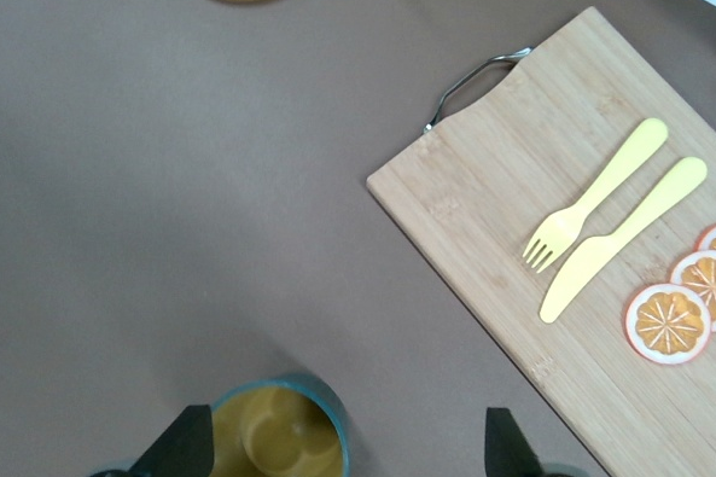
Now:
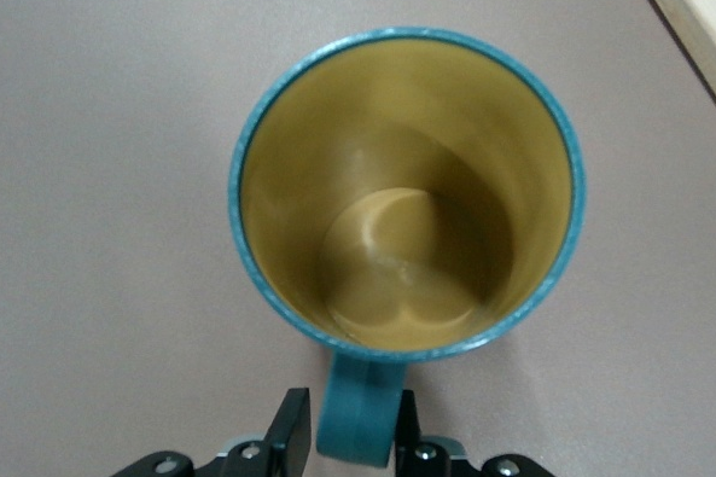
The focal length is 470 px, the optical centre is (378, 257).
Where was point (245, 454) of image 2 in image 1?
on the gripper
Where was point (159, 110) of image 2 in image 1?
[82, 375]
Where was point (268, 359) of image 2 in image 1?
out of view
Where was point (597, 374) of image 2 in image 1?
[395, 456]
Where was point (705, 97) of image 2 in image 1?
[421, 261]
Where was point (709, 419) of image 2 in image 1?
[457, 459]
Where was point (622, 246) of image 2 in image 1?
[393, 375]
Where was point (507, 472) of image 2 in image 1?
on the gripper
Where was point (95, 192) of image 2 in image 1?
[59, 446]
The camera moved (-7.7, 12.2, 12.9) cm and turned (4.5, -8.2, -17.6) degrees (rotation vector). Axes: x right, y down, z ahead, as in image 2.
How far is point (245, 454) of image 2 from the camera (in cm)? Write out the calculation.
In image 1: it moves with the camera, so can't triangulate
Depth ≈ 11.7 cm
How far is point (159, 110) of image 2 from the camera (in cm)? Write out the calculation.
In image 1: (82, 375)
Lens distortion: small
With the camera's turn undone = (82, 375) rotated by (-4.5, 8.2, 17.6) degrees = (139, 323)
Parallax in y = 323 − 110 = 213 px
Pixels from centre = 323 − 257 = 66 px
Depth = (focal length × move down − pixels from centre × move ahead) ÷ parallax = (470 × 12.2 − 66 × 12.9) ÷ 213 = (5734 − 851.4) ÷ 213 = 4882.6 ÷ 213 = 22.9 cm
